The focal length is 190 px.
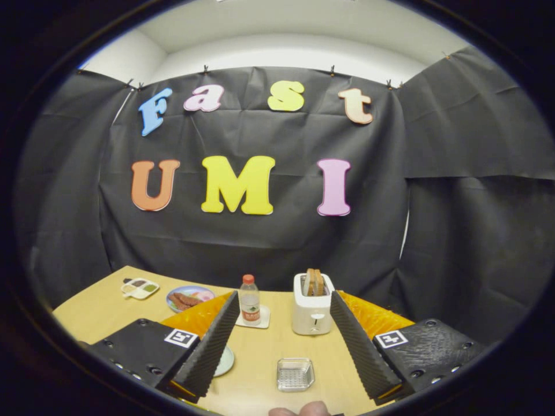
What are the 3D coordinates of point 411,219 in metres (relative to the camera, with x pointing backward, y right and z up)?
(-0.787, 0.695, -0.069)

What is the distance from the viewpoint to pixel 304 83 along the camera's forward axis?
0.863 metres

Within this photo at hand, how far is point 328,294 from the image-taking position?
462mm

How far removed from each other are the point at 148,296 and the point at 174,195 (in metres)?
0.589

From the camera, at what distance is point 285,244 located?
873mm

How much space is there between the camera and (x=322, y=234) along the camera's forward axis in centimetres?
87.5

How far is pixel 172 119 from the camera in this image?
86.4 cm

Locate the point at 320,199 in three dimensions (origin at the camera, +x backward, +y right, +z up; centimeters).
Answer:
(-87.0, 20.4, 4.9)

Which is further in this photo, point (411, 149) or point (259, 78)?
point (259, 78)

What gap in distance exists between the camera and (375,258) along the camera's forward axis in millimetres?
847

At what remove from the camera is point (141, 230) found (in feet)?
2.817

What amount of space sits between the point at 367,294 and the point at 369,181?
28.69 inches

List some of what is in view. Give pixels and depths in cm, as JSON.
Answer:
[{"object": "toaster", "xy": [311, 312], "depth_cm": 41.2}]

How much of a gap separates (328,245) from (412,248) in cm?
45.8

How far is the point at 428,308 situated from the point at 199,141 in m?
1.480

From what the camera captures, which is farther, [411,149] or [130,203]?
[130,203]

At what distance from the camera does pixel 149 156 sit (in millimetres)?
860
